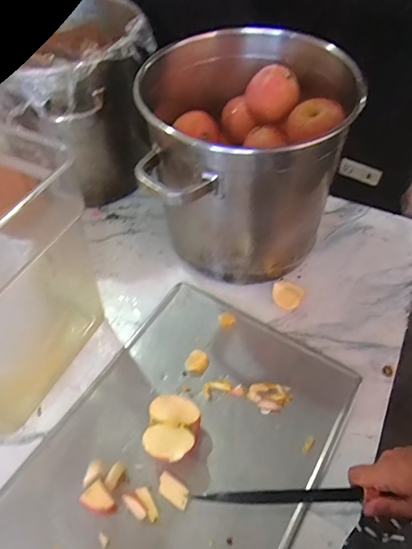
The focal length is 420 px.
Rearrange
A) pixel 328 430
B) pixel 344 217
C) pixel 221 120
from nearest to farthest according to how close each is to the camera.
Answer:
pixel 328 430, pixel 221 120, pixel 344 217

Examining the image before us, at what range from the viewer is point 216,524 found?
19.86 inches

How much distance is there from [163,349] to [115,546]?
10.41 inches

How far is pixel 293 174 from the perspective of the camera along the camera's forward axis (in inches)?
22.75

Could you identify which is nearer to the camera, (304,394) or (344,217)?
(304,394)

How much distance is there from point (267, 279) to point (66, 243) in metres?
0.34

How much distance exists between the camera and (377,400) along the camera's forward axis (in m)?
0.59

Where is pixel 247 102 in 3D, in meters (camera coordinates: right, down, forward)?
(0.066, -0.275, 0.663)

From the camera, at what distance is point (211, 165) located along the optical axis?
0.51 meters

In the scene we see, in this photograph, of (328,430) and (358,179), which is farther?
(358,179)

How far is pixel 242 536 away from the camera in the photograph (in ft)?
1.63

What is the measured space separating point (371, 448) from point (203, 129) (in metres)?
0.54

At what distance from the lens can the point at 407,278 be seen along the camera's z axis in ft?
2.33

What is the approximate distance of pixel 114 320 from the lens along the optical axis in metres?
0.69

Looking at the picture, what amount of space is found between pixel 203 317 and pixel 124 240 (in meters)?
0.23

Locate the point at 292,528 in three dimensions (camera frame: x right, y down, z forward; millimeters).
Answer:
(105, 307, 502)

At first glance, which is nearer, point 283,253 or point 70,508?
point 70,508

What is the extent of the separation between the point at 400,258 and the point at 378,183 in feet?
2.95

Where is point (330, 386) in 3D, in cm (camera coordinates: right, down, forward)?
(17.9, 16.2, 60.0)

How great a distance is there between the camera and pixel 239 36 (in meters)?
0.60

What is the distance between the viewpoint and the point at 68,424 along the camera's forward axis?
568 millimetres

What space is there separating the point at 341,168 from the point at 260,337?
1.15m

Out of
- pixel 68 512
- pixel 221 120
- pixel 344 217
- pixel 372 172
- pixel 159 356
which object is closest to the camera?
pixel 68 512
